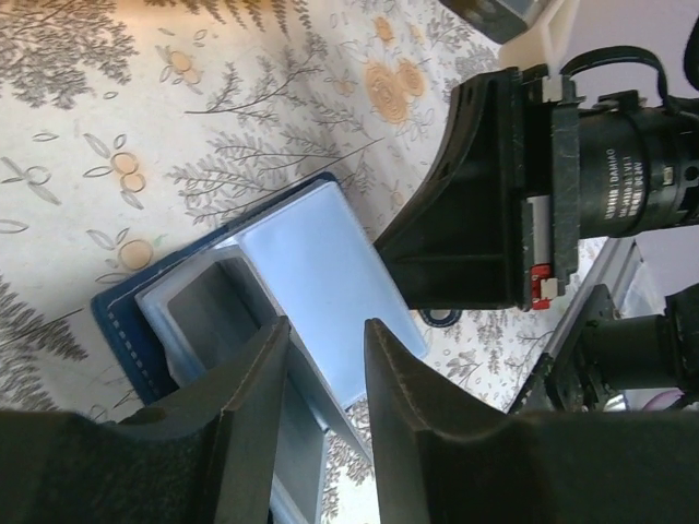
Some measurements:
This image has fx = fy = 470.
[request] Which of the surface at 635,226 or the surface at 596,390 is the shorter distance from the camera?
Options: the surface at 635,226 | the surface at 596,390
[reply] the surface at 635,226
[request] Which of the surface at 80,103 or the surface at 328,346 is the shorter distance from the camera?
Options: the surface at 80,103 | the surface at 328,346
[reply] the surface at 80,103
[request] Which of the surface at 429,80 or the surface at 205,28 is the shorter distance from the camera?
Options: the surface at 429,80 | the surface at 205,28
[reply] the surface at 205,28
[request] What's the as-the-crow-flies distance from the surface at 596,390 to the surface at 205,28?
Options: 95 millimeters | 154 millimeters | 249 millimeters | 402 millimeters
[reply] 402 millimeters
